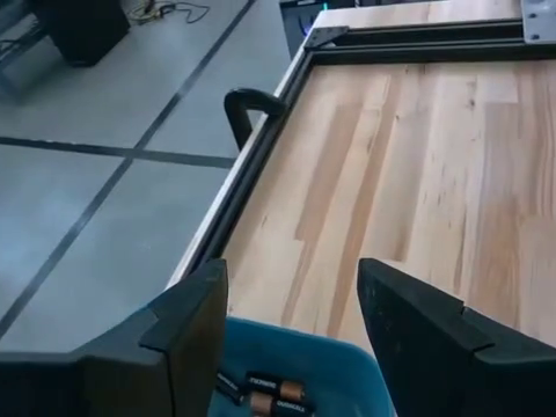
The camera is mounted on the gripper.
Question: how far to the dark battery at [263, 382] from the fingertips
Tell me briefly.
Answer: Roughly 21 cm.

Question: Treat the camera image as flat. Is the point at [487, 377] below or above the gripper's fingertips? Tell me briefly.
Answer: The point at [487, 377] appears below the gripper's fingertips in the camera image.

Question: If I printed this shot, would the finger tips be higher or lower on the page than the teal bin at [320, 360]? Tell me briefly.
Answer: In the shot, the finger tips appear higher than the teal bin at [320, 360].

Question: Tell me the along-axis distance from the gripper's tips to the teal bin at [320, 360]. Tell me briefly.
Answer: About 11 cm along the axis.

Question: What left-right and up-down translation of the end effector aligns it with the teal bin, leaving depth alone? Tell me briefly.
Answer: Approximately 3 cm to the right and 13 cm down.

